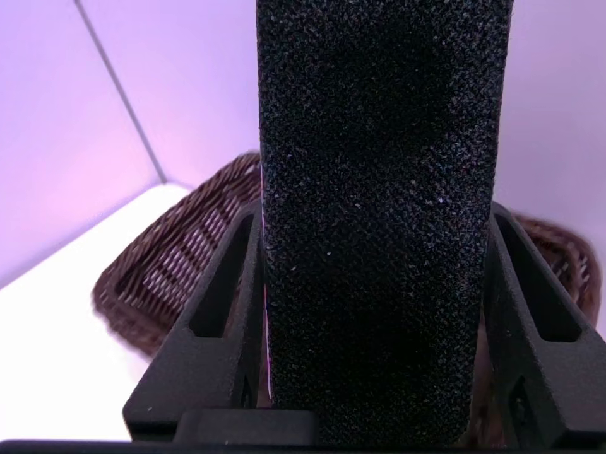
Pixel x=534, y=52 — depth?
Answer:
199 mm
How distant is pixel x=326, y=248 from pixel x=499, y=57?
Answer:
56 mm
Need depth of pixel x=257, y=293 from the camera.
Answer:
98 mm
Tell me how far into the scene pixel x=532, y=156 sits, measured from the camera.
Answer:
233 mm
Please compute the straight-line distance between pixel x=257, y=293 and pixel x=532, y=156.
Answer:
208 mm
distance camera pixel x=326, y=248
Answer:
97 mm
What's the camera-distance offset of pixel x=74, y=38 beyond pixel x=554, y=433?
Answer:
391 mm
